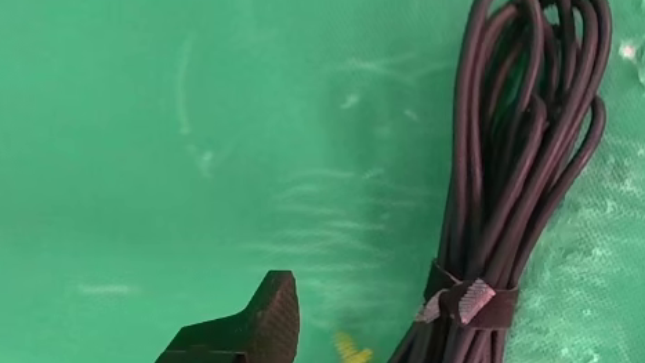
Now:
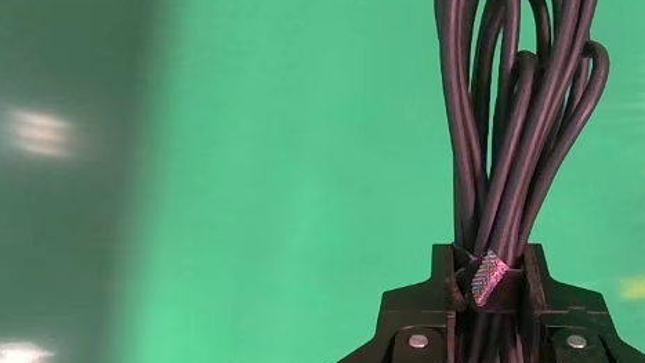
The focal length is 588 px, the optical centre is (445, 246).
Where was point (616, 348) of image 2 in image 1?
on the gripper
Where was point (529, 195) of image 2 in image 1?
on the gripper
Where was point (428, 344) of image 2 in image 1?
on the gripper
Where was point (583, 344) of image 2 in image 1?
on the gripper
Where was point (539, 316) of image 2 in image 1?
on the gripper
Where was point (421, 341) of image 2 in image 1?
on the gripper
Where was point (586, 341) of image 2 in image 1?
on the gripper
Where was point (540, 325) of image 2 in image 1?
on the gripper
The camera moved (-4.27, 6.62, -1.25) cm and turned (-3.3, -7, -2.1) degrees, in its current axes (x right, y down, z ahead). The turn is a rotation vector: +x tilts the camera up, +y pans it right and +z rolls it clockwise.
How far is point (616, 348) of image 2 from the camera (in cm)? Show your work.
Same point in image 1: it moves with the camera, so can't triangulate
Depth ≈ 11.8 cm
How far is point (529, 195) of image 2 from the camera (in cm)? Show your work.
Same point in image 1: it moves with the camera, so can't triangulate
Depth ≈ 14.8 cm
